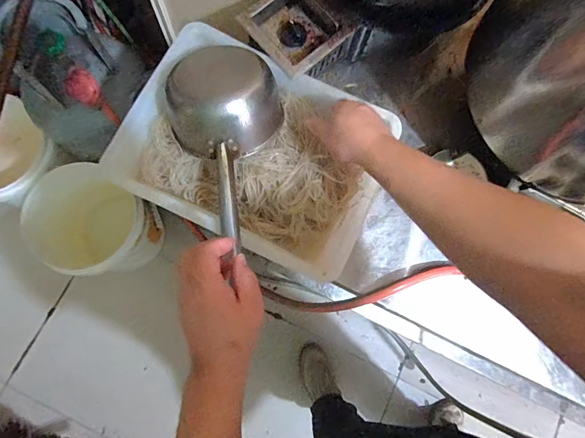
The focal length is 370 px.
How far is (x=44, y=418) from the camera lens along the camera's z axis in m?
1.221

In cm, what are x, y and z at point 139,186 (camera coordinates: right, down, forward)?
(-21.3, -4.6, 52.2)

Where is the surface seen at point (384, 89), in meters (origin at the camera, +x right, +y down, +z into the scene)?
(0.170, -0.240, 0.692)

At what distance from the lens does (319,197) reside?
0.535 metres

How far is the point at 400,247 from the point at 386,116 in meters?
0.217

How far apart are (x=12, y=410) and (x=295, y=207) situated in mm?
1306

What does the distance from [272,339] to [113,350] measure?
0.553 metres

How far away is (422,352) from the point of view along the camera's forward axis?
1458 mm

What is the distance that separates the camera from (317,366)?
1.283m

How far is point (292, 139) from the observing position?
1.856 feet

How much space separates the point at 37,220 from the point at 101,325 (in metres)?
0.415

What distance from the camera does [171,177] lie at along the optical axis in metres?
0.569

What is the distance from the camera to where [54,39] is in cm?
83.5

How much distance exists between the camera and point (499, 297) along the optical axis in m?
0.341

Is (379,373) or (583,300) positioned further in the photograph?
(379,373)

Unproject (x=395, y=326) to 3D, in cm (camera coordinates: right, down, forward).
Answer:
(43.9, 45.9, 159.7)

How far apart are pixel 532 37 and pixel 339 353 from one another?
112.9 centimetres

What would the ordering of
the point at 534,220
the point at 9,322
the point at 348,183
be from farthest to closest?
the point at 9,322
the point at 348,183
the point at 534,220

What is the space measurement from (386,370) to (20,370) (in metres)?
1.250

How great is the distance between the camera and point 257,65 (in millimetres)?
506

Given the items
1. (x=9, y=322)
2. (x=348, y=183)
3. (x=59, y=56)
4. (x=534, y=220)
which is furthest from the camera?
(x=9, y=322)

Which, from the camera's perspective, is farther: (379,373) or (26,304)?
(26,304)

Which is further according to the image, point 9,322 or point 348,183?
point 9,322
